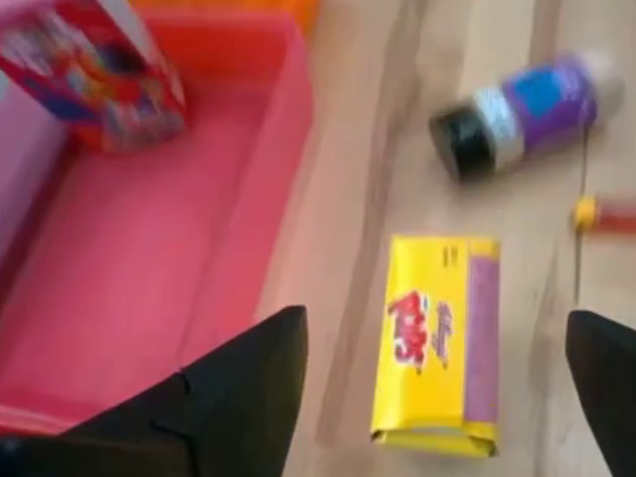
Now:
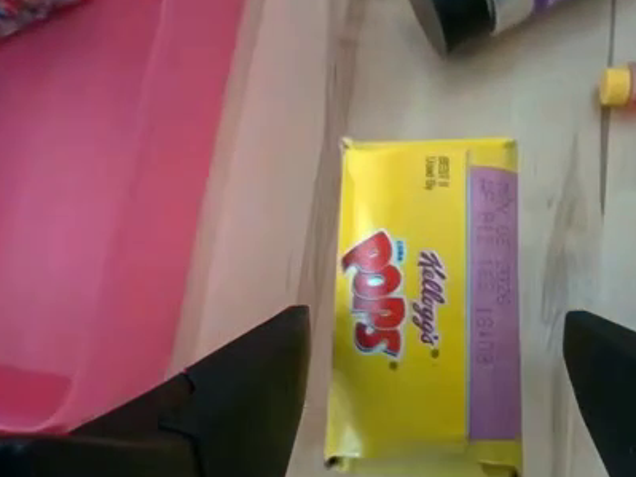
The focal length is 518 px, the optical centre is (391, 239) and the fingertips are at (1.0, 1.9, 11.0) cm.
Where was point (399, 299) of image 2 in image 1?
[424, 331]
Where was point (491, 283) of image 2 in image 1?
[481, 324]
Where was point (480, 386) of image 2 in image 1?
[472, 387]
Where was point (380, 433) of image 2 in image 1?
[408, 413]
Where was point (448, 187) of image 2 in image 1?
[456, 266]
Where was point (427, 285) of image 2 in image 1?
[442, 323]
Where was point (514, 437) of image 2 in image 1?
[493, 421]
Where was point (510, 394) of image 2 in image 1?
[491, 397]
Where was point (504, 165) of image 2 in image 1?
[491, 254]
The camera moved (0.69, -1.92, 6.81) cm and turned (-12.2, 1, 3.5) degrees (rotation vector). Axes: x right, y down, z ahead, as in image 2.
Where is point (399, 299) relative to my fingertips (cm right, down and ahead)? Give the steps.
Match in image 1: (424, 331)
Lens distortion: small
With the camera's turn undone = (424, 331) rotated by (12.2, -1, -3.5) degrees = (417, 218)
Disparity in y = 218 - 299 = -81 px
Pixels from centre = 218 - 239 = -21 px
Depth = (focal length * move down - pixels from centre * move ahead) / disparity = (518 * (-1.92) - (-21) * 6.81) / (-81) = (-994.56 - (-143.01)) / (-81) = -851.55 / (-81) = 10.5 cm
Right of the camera = (x - centre x) * depth / focal length = (399 - 391) * 10.5 / 518 = 0.2 cm
Down from the camera = (y - centre y) * depth / focal length = (299 - 239) * 10.5 / 518 = 1.2 cm
From the fingertips = (right, down, depth) - fingertips = (0.2, 1.2, 10.5) - (1.0, 1.9, 11.0) = (-0.8, -0.7, -0.5) cm
Is that point where the fingertips would close? yes
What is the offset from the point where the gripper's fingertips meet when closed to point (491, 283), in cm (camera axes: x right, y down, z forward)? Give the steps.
Match in image 1: (481, 324)
Lens distortion: small
With the camera's turn undone = (481, 324) rotated by (12.2, -1, -3.5) degrees = (472, 208)
Disparity in y = 208 - 283 = -75 px
Pixels from centre = 208 - 239 = -31 px
Depth = (focal length * move down - pixels from centre * move ahead) / disparity = (518 * (-1.92) - (-31) * 6.81) / (-75) = (-994.56 - (-211.11)) / (-75) = -783.45 / (-75) = 10.4 cm
Right of the camera = (x - centre x) * depth / focal length = (491 - 391) * 10.4 / 518 = 2.0 cm
Down from the camera = (y - centre y) * depth / focal length = (283 - 239) * 10.4 / 518 = 0.9 cm
From the fingertips = (right, down, depth) - fingertips = (2.0, 0.9, 10.4) - (1.0, 1.9, 11.0) = (1.0, -1.0, -0.6) cm
Is that point where the fingertips would close? maybe
